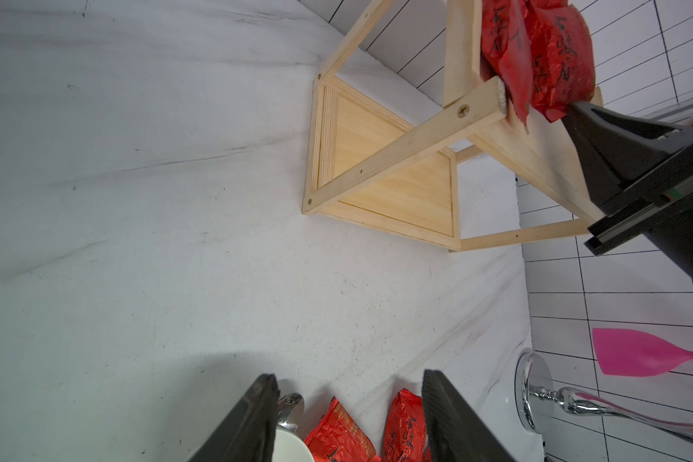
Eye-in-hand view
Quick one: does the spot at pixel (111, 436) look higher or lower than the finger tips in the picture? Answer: In the picture, the spot at pixel (111, 436) appears lower than the finger tips.
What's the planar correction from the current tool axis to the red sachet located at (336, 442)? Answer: Move 1 cm left and 22 cm down.
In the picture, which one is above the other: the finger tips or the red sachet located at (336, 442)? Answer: In the picture, the finger tips are above the red sachet located at (336, 442).
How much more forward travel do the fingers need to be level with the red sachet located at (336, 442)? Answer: Around 9 cm forward.
